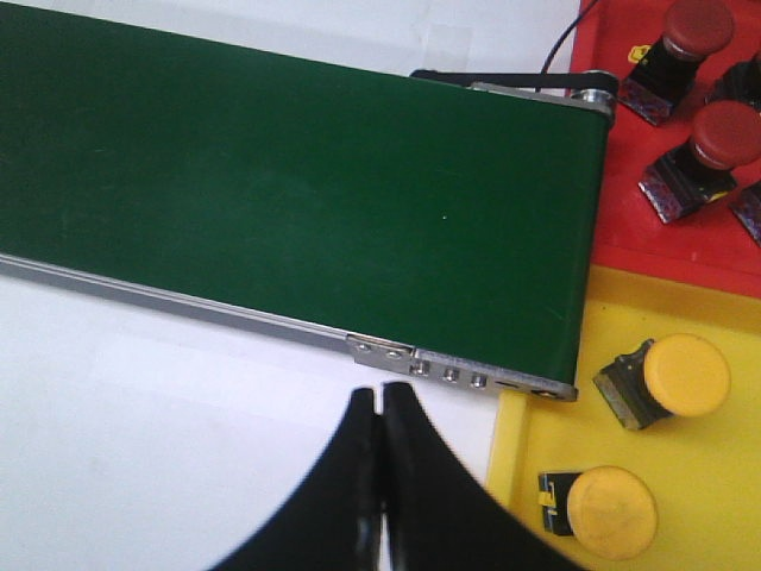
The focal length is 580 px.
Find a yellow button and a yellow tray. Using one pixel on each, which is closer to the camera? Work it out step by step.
Yellow button: at (685, 369), depth ≈ 27.0 cm
Yellow tray: at (698, 464), depth ≈ 32.7 cm
Compare the depths: 27.0 < 32.7
Closer: yellow button
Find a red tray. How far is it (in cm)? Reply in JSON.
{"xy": [704, 249], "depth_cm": 36.3}
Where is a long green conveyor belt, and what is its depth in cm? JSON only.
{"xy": [378, 208], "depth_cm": 30.7}
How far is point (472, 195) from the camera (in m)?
0.307
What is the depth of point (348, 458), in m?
0.085
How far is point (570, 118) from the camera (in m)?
0.318
